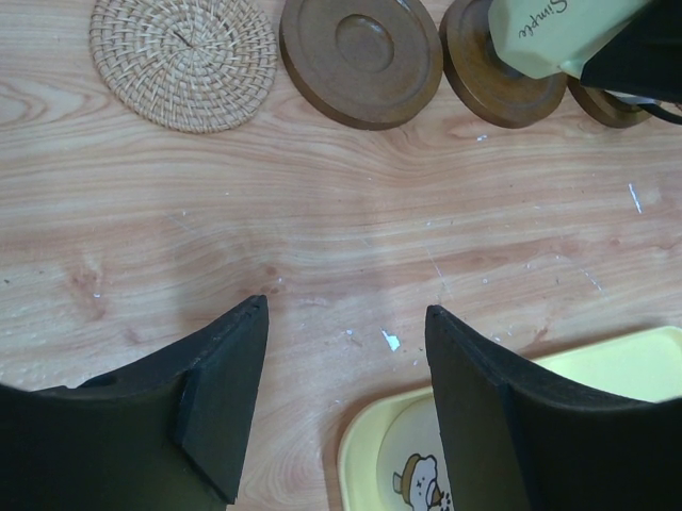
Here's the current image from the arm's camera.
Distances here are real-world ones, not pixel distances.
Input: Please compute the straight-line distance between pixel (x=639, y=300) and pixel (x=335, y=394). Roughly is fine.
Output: 0.26 meters
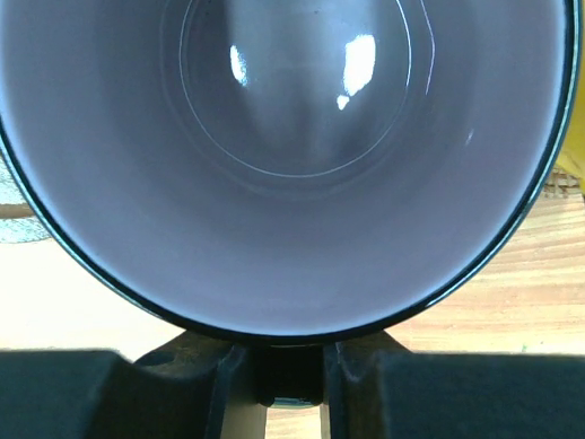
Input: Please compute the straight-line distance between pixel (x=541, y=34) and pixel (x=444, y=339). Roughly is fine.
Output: 0.17 meters
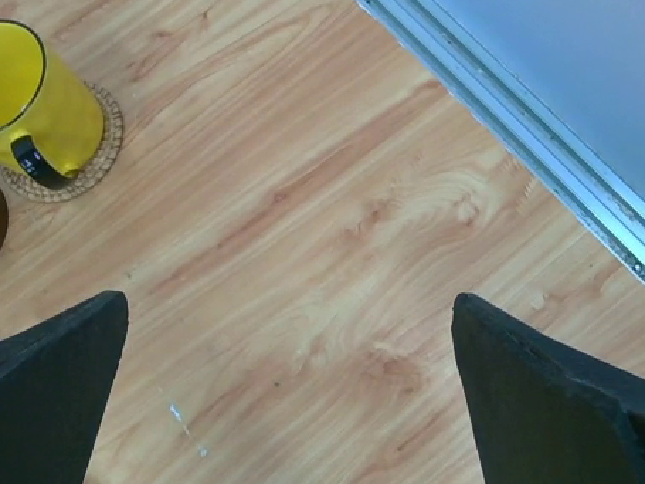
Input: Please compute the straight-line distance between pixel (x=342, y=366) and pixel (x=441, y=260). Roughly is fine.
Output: 0.10 meters
